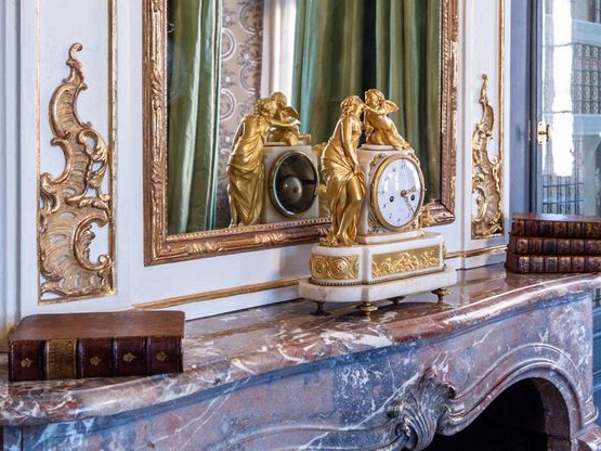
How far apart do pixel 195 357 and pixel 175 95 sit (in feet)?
1.72

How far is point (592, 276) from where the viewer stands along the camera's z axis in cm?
246

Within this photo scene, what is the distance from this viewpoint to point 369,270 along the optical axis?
1.97 meters

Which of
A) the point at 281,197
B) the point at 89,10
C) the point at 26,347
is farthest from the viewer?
the point at 281,197

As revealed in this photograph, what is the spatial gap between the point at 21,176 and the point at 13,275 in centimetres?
17

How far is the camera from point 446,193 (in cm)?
250

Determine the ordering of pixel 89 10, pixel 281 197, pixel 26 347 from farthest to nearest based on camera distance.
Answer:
pixel 281 197 → pixel 89 10 → pixel 26 347

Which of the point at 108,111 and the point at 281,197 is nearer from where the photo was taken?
the point at 108,111

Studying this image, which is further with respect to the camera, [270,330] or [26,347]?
[270,330]

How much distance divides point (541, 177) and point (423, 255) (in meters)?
0.97

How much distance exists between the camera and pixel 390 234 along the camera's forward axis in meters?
2.05

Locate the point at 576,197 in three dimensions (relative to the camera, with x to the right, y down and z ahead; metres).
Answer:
(0.90, -0.09, 3.13)

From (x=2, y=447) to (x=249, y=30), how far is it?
964 millimetres

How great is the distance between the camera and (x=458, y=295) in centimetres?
220

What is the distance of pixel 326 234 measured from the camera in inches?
83.3

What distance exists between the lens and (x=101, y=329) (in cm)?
150

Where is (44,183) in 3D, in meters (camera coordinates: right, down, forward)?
(-0.43, -0.07, 1.63)

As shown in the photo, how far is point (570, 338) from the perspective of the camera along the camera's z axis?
2.48m

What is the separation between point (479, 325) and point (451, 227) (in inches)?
17.0

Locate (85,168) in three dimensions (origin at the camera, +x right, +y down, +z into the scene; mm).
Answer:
(-379, -100, 1694)

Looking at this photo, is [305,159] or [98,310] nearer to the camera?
[98,310]

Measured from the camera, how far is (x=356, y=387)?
1.88 m

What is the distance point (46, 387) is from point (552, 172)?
202cm
